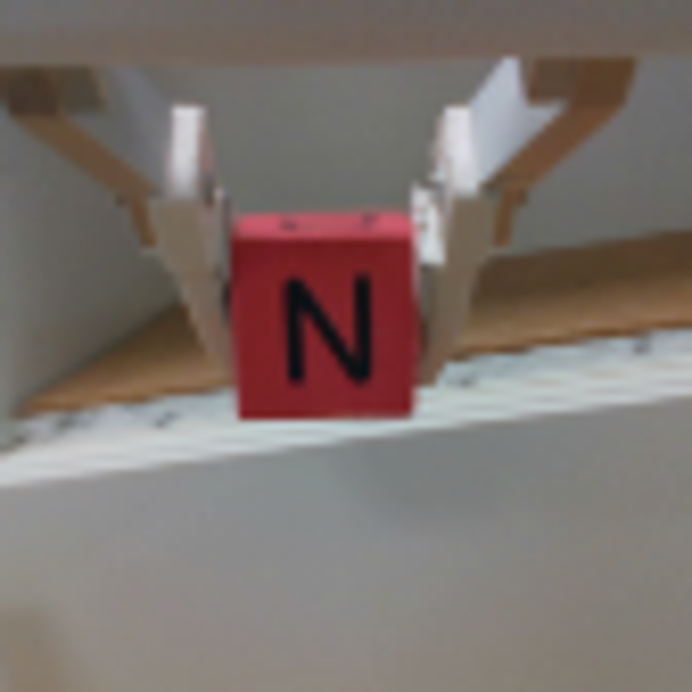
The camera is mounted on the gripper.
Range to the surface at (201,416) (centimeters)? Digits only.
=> 31.0
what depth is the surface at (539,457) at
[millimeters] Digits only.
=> 281
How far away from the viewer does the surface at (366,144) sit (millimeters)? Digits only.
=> 586
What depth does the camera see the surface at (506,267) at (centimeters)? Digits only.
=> 53.9
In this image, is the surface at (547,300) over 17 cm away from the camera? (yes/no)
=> Yes.
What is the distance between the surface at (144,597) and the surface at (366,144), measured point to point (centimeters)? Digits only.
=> 37.4
